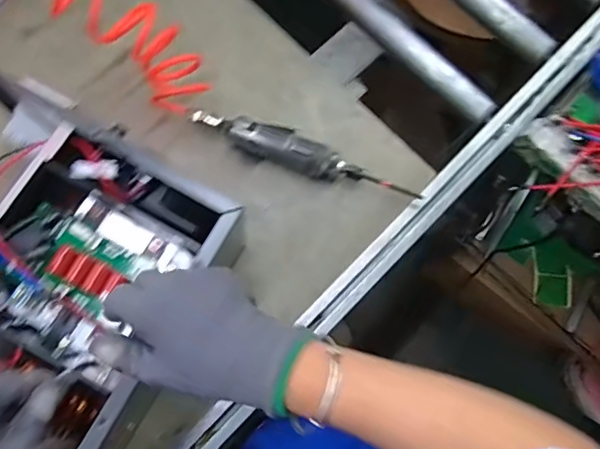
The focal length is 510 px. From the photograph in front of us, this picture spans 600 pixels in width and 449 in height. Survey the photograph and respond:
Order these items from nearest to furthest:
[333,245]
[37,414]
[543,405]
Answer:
[37,414], [333,245], [543,405]

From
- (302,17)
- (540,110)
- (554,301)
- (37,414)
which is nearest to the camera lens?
(37,414)

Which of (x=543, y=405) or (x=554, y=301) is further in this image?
(x=543, y=405)

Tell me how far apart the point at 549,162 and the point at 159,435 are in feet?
1.998

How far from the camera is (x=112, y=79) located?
69.4 cm

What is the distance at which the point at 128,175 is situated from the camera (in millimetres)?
459

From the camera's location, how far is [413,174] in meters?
0.690

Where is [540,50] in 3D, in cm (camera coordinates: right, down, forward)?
(36.3, -26.4, 75.7)

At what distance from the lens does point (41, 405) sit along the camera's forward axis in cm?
39.6

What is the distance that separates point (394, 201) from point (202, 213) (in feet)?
0.916

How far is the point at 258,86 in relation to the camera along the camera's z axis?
68.3 cm

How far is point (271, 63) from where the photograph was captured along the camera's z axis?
0.686m

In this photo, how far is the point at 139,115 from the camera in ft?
2.250

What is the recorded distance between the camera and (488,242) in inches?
41.57

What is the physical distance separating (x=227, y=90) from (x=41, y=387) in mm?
435

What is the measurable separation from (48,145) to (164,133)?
0.768 feet

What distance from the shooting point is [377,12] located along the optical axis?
0.733 metres

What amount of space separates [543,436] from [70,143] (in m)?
0.429

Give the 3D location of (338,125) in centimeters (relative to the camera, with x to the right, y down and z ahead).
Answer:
(5.3, -13.5, 68.5)

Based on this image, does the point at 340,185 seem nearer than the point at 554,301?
Yes

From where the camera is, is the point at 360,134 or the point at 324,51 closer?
the point at 360,134

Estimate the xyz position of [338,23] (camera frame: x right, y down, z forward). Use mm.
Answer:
(74, -383, 954)

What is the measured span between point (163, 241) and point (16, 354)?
0.520 ft
